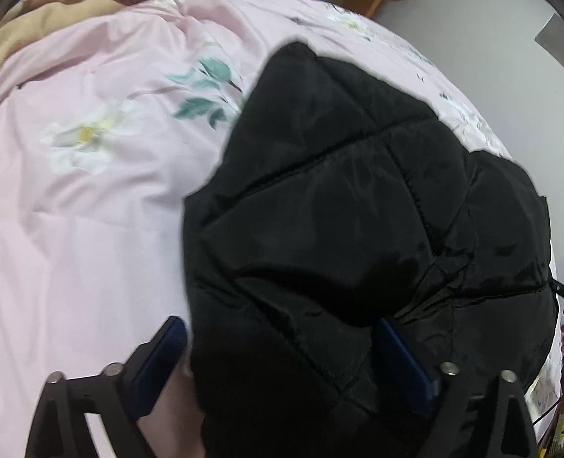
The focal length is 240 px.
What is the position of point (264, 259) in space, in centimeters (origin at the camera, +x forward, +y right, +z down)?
(10.6, -0.8, 1.3)

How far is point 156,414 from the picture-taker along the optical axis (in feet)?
0.31

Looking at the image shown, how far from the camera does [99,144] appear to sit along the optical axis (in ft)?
0.50

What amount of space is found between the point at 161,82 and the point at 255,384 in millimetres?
257

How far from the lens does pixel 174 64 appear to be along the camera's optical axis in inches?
8.22

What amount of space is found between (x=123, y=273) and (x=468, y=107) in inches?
30.76

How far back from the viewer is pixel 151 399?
0.07 metres

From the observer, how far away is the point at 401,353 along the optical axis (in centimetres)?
8.0

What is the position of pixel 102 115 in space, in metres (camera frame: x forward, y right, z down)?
(0.166, -0.168, -0.112)

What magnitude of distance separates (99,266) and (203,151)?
0.364 ft

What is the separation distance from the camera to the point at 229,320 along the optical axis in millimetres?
103

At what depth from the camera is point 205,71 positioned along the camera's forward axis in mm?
207

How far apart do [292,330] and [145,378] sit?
0.07 metres

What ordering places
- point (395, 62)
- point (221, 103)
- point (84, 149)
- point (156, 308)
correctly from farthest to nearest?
point (395, 62) > point (221, 103) > point (84, 149) > point (156, 308)

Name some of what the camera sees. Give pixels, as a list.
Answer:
- pink floral bedsheet (68, 229)
- black quilted puffer jacket (343, 217)

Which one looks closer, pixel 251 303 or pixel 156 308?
pixel 251 303

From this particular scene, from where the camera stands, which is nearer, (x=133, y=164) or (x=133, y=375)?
(x=133, y=375)

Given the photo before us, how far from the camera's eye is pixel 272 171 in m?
0.12
